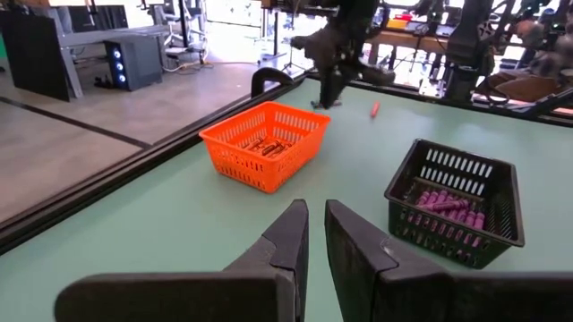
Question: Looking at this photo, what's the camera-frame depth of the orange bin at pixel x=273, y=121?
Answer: 47.3 centimeters

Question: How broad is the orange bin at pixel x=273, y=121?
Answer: 17.0 centimeters

